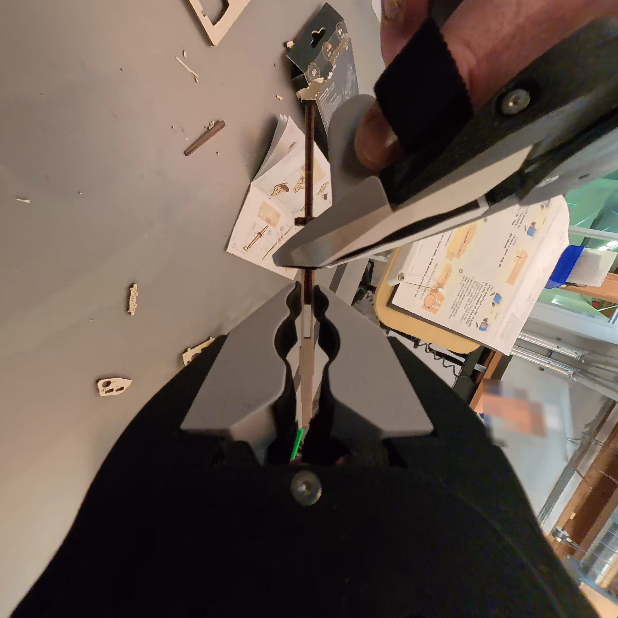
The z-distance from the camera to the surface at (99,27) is 17.3cm.
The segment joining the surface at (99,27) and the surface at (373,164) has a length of 22.4cm.
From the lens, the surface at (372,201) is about 9.2cm away.
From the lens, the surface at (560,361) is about 354.0cm away.
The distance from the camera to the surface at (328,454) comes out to 20.1cm.
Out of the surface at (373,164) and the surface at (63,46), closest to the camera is the surface at (373,164).
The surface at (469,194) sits 9.5cm from the camera.
